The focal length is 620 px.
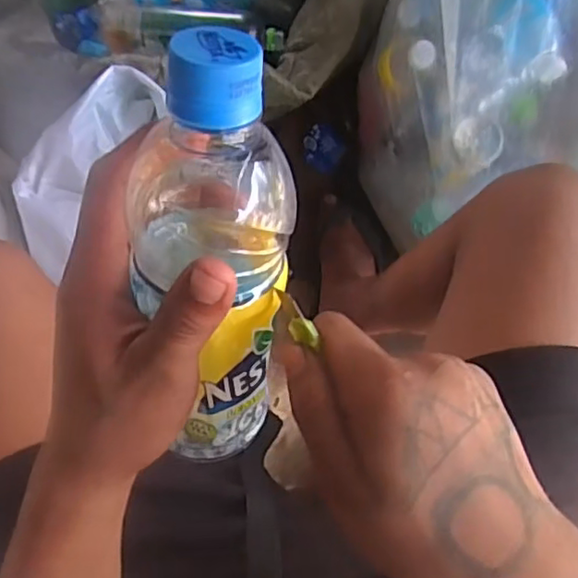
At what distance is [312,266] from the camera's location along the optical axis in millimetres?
953

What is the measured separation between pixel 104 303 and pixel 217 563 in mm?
276

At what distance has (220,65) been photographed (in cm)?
18.7

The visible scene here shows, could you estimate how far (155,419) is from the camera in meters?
0.242

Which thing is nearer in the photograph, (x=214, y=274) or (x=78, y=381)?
(x=214, y=274)

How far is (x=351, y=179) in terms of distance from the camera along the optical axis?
98.8 centimetres

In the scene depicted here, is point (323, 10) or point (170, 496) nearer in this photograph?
point (170, 496)

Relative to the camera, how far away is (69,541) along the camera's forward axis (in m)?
0.251

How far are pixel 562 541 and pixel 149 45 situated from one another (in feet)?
2.759

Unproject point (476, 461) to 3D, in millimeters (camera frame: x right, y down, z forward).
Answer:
(68, 62, 224)

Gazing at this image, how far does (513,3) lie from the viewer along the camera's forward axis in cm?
63.5

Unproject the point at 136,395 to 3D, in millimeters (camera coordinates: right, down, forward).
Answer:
(-58, 40, 234)

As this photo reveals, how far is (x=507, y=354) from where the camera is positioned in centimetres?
46.0

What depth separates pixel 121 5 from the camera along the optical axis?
88.3cm

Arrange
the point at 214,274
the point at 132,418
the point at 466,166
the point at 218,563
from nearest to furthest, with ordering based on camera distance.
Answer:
the point at 214,274 → the point at 132,418 → the point at 218,563 → the point at 466,166

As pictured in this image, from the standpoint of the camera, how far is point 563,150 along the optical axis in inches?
25.87

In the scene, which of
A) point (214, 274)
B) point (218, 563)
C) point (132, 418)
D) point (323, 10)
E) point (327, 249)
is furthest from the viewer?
point (327, 249)

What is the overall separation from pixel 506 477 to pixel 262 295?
0.375 feet

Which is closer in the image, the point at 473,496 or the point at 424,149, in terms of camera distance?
the point at 473,496

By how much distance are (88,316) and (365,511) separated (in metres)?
0.126

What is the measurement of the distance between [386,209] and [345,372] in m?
0.687

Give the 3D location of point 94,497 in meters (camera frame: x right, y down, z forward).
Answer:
(-0.079, 0.084, 0.250)

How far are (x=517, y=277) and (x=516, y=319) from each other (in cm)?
3.2
